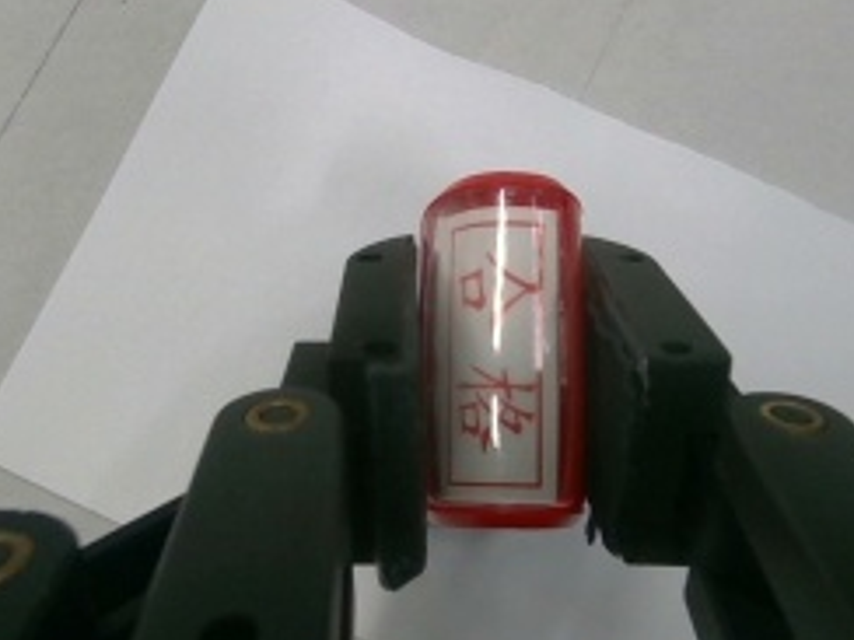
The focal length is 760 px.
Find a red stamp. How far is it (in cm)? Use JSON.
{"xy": [498, 351], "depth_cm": 10.2}
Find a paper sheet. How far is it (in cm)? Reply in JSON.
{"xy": [225, 222], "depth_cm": 13.5}
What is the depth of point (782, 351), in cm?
13.4
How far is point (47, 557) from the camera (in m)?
0.06
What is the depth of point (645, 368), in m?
0.08
